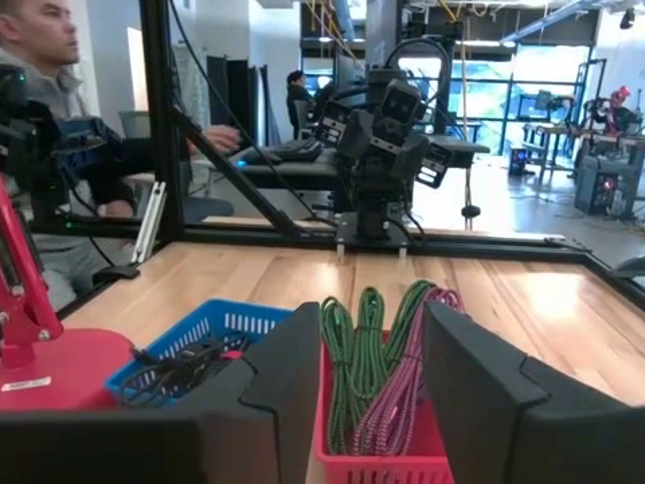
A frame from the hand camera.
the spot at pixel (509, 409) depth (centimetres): 6
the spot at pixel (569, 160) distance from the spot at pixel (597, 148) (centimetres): 35
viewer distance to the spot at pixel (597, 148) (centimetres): 462
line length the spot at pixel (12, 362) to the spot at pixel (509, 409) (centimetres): 43
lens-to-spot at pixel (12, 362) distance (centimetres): 37
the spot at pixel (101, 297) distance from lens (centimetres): 57
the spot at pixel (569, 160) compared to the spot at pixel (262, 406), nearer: spot at pixel (262, 406)
